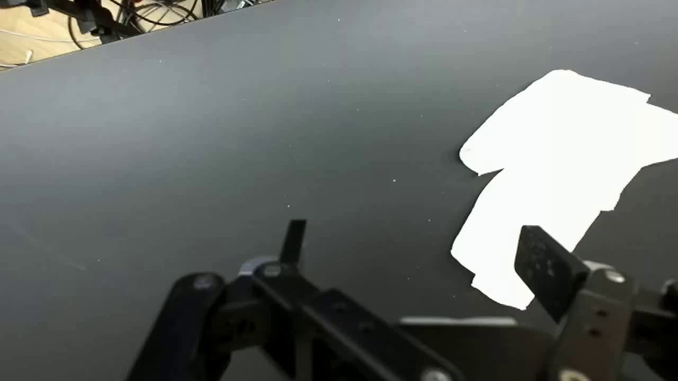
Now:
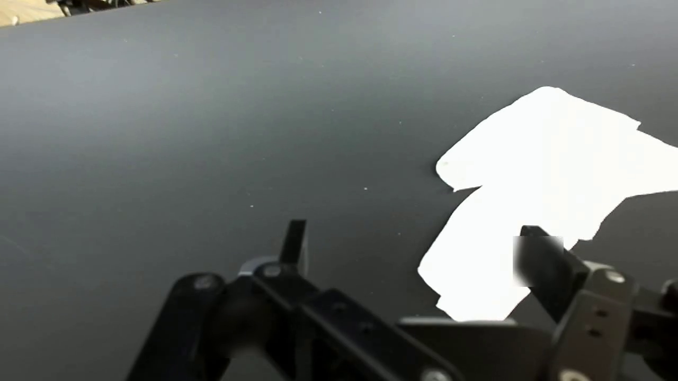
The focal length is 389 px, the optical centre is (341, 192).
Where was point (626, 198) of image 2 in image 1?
[642, 167]
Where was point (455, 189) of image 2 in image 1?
[479, 174]
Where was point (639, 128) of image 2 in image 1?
[649, 101]
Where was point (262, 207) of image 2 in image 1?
[300, 205]
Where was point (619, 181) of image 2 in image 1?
[634, 152]
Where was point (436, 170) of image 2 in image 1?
[460, 157]
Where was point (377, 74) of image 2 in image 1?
[398, 72]
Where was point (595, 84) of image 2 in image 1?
[604, 64]
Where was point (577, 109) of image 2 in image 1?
[588, 88]
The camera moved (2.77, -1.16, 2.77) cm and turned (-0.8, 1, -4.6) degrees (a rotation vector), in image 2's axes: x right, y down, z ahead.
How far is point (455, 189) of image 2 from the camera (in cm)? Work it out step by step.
Match in image 1: (479, 174)
Lens distortion: small
With the camera's turn undone = (479, 174) rotated by (0.8, -1, 4.6) degrees = (473, 179)
Shift in x = 473 - 455 = 18 px
Pixels from centre = 473 - 341 = 132 px
Depth = (focal length * move right - pixels from centre * move ahead) / shift = (389 * 2.77 - 132 * 2.77) / 18 = (1077.53 - 365.64) / 18 = 711.89 / 18 = 39.5 cm
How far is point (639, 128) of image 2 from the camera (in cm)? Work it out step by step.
Match in image 1: (649, 101)
Lens distortion: small
With the camera's turn undone = (649, 101) rotated by (0.8, -1, 4.6) degrees = (645, 121)
Shift in y = 121 - 128 = -7 px, too small to triangulate
Depth ≈ 38.2 cm
